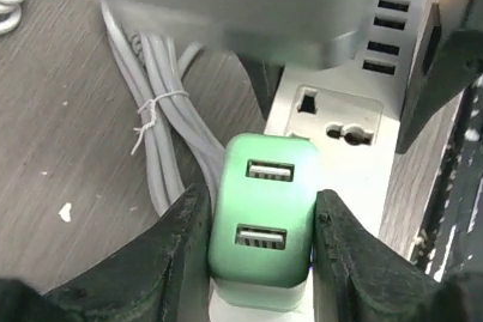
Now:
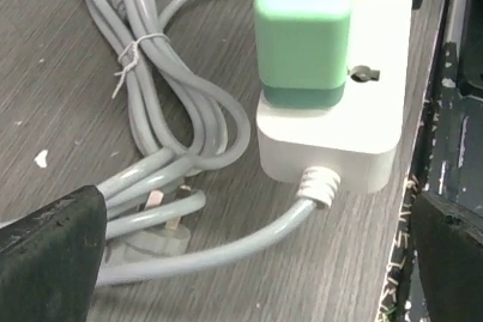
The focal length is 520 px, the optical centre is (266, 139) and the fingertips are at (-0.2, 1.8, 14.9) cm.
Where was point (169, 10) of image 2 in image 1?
[188, 53]
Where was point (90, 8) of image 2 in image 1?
[112, 48]
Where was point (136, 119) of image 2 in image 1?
[152, 178]
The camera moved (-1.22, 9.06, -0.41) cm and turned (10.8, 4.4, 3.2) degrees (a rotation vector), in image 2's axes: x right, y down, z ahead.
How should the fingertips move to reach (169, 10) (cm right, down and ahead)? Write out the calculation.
Match in image 1: (188, 53)
Lens distortion: small
With the camera's turn undone = (188, 53) rotated by (-10.8, -4.4, -3.2) degrees = (146, 157)
Shift in y = 157 − 10 = 147 px
Pixels from centre = 157 − 139 = 18 px
Depth = (focal length × move down − pixels from centre × move ahead) ÷ shift = (520 × 9.06 − 18 × (-0.41)) ÷ 147 = (4711.2 − (-7.38)) ÷ 147 = 4718.58 ÷ 147 = 32.1 cm
Right of the camera = (x − centre x) × depth ÷ focal length = (169 − 266) × 32.1 ÷ 520 = -6.0 cm
Down from the camera = (y − centre y) × depth ÷ focal length = (10 − 139) × 32.1 ÷ 520 = -8.0 cm
From the fingertips = (right, down, depth) − fingertips = (-6.0, -8.0, 32.1) − (-0.2, 1.8, 14.9) = (-5.8, -9.8, 17.2) cm
Would the fingertips close on that exact spot? no
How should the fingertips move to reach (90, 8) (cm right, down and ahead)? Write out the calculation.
Match in image 1: (112, 48)
Lens distortion: small
With the camera's turn undone = (112, 48) rotated by (-10.8, -4.4, -3.2) degrees = (68, 156)
Shift in y = 156 − 8 = 148 px
Pixels from centre = 156 − 139 = 17 px
Depth = (focal length × move down − pixels from centre × move ahead) ÷ shift = (520 × 9.06 − 17 × (-0.41)) ÷ 148 = (4711.2 − (-6.97)) ÷ 148 = 4718.17 ÷ 148 = 31.9 cm
Right of the camera = (x − centre x) × depth ÷ focal length = (90 − 266) × 31.9 ÷ 520 = -10.8 cm
Down from the camera = (y − centre y) × depth ÷ focal length = (8 − 139) × 31.9 ÷ 520 = -8.0 cm
From the fingertips = (right, down, depth) − fingertips = (-10.8, -8.0, 31.9) − (-0.2, 1.8, 14.9) = (-10.6, -9.8, 17.0) cm
Would the fingertips close on that exact spot? no
